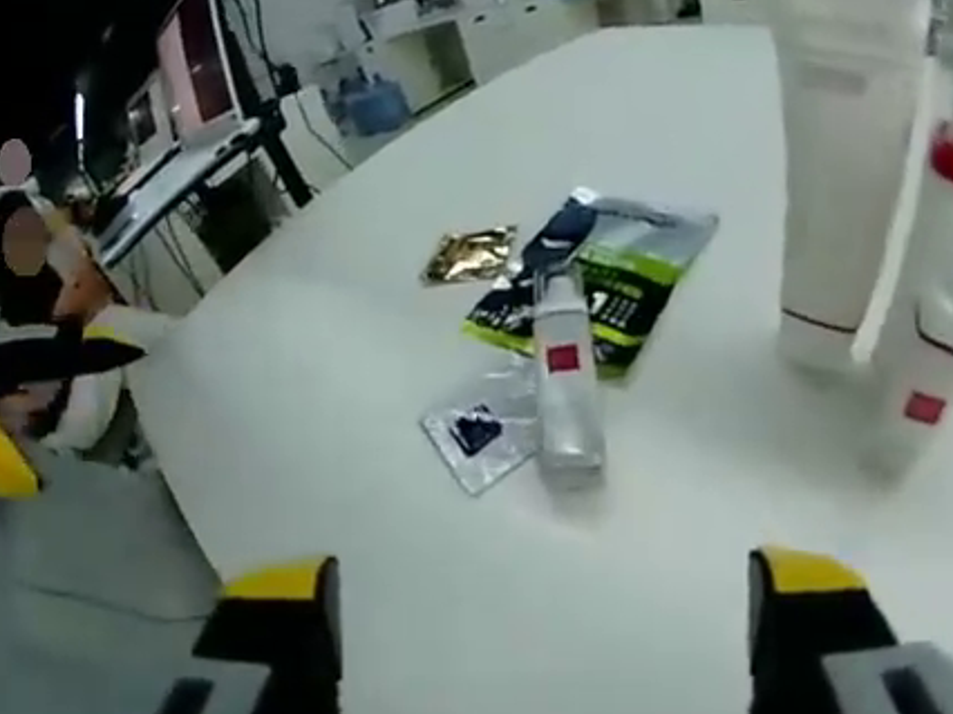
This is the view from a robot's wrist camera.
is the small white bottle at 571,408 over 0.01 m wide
yes

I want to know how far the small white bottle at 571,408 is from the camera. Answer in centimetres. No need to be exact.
19 cm

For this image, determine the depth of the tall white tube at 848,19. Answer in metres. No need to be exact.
0.10 m

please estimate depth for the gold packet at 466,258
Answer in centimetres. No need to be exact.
34 cm

